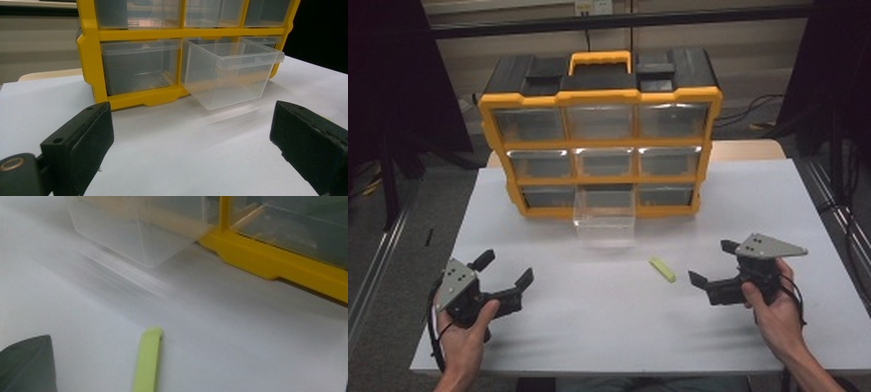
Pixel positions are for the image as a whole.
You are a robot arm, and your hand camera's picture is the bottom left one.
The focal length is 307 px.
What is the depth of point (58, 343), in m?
0.226
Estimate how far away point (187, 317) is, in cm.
23.6
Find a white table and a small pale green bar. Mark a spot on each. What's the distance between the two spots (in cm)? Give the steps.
White table: at (269, 368), depth ~ 19.5 cm
Small pale green bar: at (148, 367), depth ~ 19.7 cm
Offset in the image plane ~ 7.7 cm
Depth offset = 19.7 - 19.5 = 0.2 cm
Distance = sqrt(offset in the image plane**2 + depth offset**2) = sqrt(7.7**2 + 0.2**2) = 7.7 cm
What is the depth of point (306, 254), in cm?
23.7
